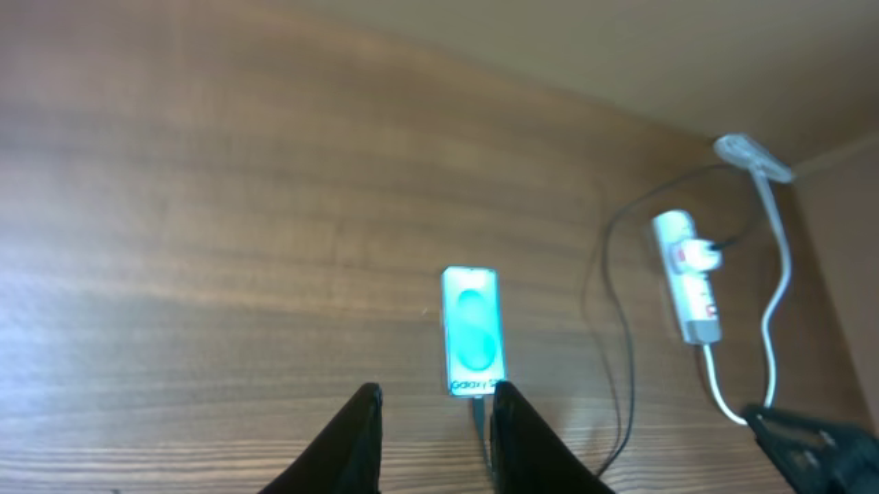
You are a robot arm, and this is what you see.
1. Report x, y, z in millimetres for the white adaptor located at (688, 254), relative to the camera, with axes x right, y down, z forward.
(358, 9, 638)
2. Output the position of the phone relative to the camera: x, y, z in millimetres, axes x right, y down, z forward.
(36, 60, 517)
